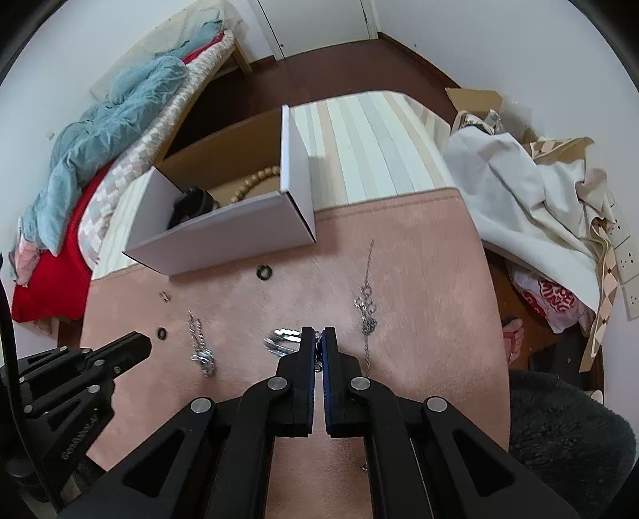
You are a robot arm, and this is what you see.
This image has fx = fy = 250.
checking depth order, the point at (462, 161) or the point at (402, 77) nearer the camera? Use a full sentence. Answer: The nearer to the camera, of the point at (462, 161) and the point at (402, 77), is the point at (462, 161).
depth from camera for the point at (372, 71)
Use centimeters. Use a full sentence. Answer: The camera is separated from the point at (372, 71) by 110.8 centimeters.
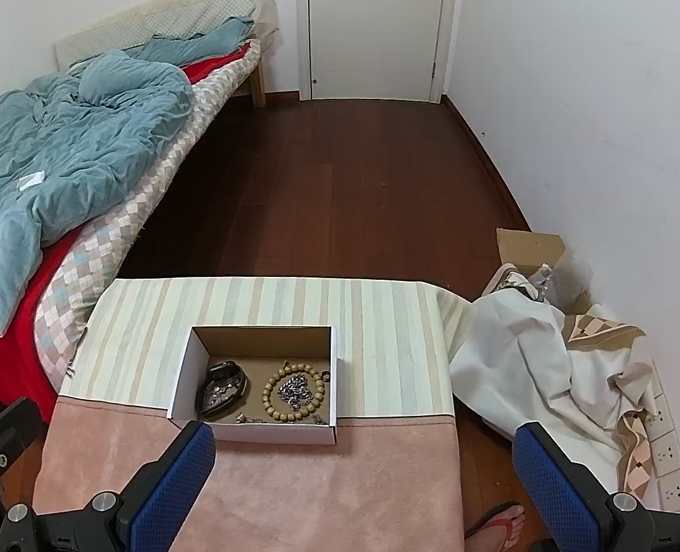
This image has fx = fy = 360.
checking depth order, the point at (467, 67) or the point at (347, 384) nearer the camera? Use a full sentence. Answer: The nearer to the camera, of the point at (467, 67) and the point at (347, 384), is the point at (347, 384).
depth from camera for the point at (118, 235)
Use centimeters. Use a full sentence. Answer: The camera is separated from the point at (118, 235) by 66.7 centimeters.
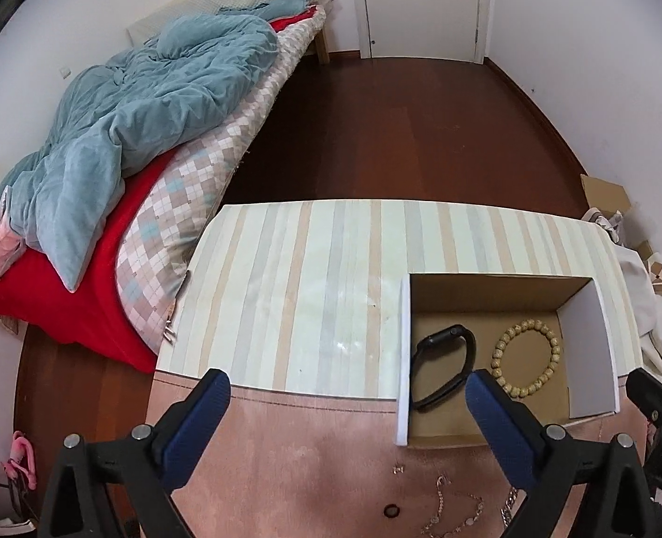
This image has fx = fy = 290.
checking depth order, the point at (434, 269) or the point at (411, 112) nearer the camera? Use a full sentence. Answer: The nearer to the camera, of the point at (434, 269) and the point at (411, 112), is the point at (434, 269).
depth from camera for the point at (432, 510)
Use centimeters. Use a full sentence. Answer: The camera is separated from the point at (432, 510) by 16.3 centimeters.
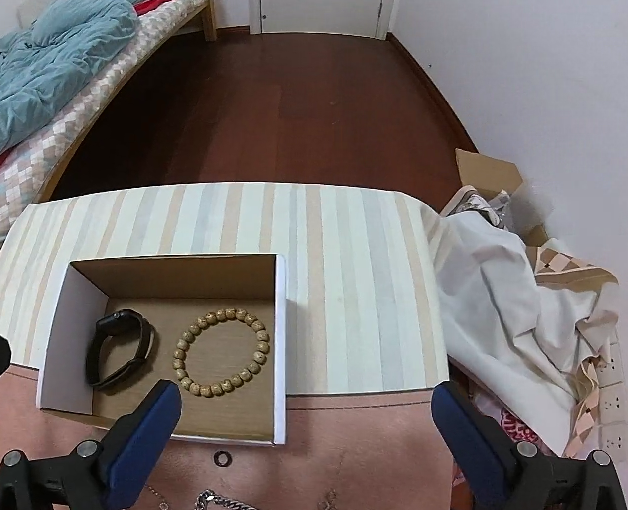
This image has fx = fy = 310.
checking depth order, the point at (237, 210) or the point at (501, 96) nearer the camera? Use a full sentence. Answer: The nearer to the camera, of the point at (237, 210) and the point at (501, 96), is the point at (237, 210).
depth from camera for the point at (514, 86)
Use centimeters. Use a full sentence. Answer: The camera is separated from the point at (514, 86) by 71.9 centimeters.
